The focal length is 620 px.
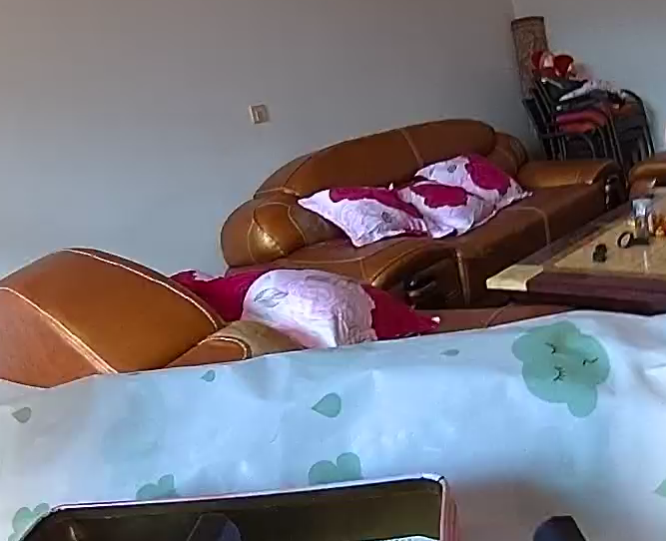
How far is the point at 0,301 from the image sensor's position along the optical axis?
133.5cm

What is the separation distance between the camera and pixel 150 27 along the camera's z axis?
2566 millimetres

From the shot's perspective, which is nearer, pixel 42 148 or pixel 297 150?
pixel 42 148

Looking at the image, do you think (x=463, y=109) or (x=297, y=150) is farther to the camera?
(x=463, y=109)

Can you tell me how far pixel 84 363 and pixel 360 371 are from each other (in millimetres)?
987

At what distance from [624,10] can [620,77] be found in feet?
1.68

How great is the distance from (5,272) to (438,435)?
7.658 ft

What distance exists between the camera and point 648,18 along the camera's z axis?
144.59 inches

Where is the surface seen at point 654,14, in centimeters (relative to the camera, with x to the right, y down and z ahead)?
(217.5, -189.8, 363.2)

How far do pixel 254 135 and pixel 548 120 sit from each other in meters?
2.12

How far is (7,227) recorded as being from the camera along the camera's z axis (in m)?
2.18

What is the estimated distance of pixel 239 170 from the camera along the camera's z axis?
2.86m

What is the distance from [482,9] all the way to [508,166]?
1400 mm

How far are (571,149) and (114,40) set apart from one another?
2.88 meters

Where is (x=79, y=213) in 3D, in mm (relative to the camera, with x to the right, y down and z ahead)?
(-1040, -262, 2375)

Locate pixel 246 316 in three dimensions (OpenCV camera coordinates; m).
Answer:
(-0.202, 0.105, 1.418)

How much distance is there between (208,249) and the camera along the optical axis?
2.76 metres

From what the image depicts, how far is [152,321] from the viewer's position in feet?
3.93

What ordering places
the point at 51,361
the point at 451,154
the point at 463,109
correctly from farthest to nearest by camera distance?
the point at 463,109 > the point at 451,154 > the point at 51,361

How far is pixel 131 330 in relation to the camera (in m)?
1.17

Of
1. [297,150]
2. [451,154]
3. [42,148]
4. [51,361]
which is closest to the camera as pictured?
[51,361]

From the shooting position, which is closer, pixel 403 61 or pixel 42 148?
pixel 42 148

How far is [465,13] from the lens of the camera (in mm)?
3977
